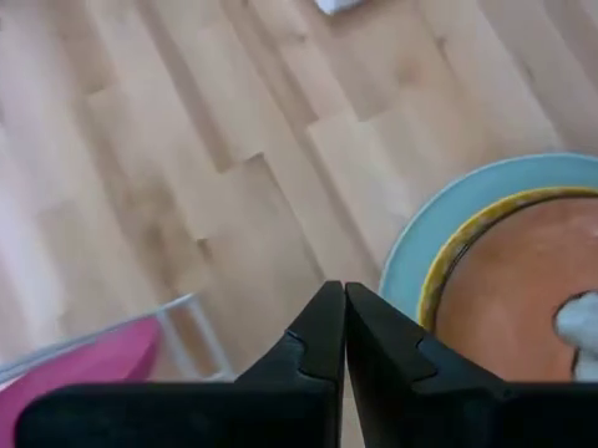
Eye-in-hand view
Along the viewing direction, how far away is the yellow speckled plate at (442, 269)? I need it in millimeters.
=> 300 millimeters
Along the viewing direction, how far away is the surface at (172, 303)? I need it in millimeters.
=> 356 millimeters
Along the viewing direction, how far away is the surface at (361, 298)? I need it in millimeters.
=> 92 millimeters
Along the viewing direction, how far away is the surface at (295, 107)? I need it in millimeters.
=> 353 millimeters
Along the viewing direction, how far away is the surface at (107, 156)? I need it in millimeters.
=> 376 millimeters
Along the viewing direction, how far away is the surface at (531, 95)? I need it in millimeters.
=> 325 millimeters
